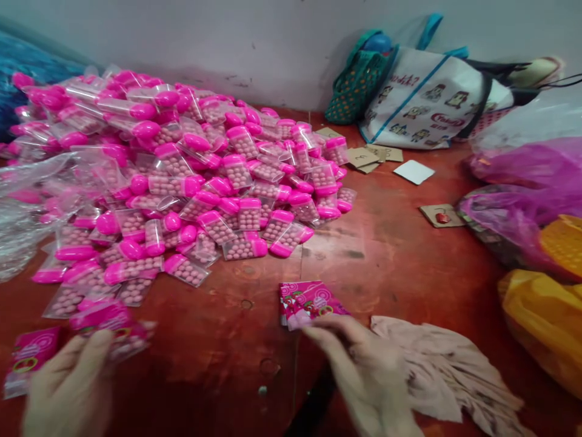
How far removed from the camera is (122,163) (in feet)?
0.83

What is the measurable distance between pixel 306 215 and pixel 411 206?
0.25 metres

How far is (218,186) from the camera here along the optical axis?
0.29m

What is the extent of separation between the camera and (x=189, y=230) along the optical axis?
280 mm

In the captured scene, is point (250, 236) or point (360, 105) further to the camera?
point (360, 105)

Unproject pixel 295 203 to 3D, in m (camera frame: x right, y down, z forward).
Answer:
(0.006, -0.034, 0.323)

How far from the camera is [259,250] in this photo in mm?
306

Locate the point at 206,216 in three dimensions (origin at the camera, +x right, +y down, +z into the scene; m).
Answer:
(-0.133, -0.005, 0.284)

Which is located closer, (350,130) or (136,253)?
(136,253)

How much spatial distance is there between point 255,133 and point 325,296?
0.37 metres

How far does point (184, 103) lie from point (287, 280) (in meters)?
0.41

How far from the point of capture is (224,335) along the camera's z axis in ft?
0.82

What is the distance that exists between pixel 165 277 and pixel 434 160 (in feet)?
2.32

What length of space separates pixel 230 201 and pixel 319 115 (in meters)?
0.50

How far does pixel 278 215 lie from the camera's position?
329 mm

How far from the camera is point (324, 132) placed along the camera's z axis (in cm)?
53.6

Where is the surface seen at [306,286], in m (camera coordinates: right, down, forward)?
(0.022, 0.134, 0.292)

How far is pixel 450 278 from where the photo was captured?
1.215 ft

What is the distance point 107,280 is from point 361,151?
0.59m

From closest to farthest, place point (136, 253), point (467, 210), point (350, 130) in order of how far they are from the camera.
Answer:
point (136, 253)
point (467, 210)
point (350, 130)

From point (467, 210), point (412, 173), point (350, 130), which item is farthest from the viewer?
point (350, 130)

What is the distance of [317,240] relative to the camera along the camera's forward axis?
35.5cm

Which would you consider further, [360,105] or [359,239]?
[360,105]
